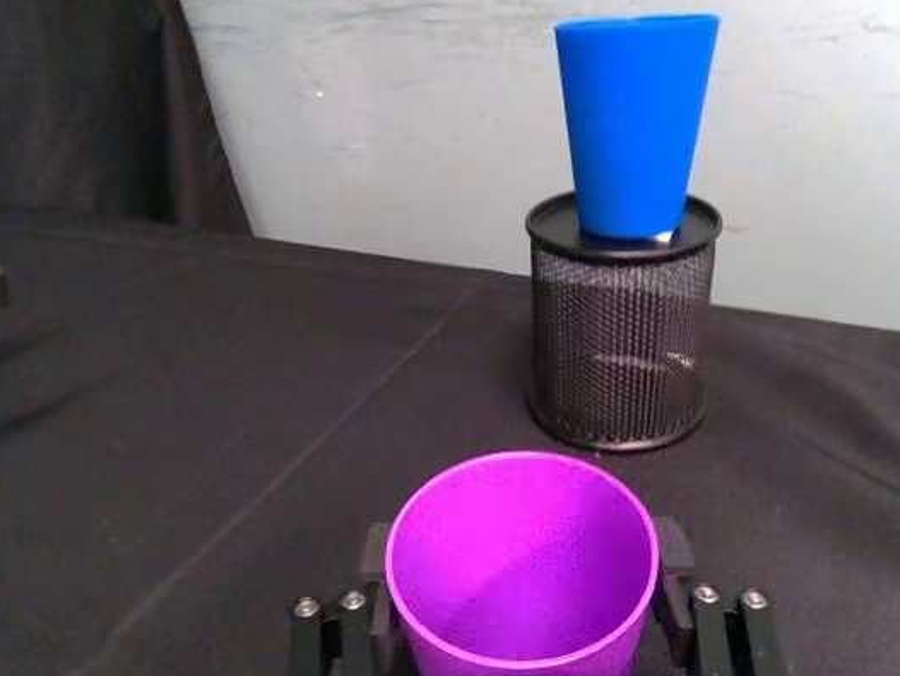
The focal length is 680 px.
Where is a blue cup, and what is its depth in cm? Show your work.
Pixel: (633, 74)
Opposite edges: (568, 132), (698, 123)
Size in pixels = sqrt((698 - 568)**2 + (132 - 123)**2) = 130 px
Real size ~ 5.0 cm
Distance = focal length * real size / size in pixels = 680 * 5.0 / 130 = 26.2 cm
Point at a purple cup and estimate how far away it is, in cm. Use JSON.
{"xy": [522, 555], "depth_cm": 16.9}
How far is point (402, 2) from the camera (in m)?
0.738
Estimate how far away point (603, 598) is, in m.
0.162
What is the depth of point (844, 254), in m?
0.635
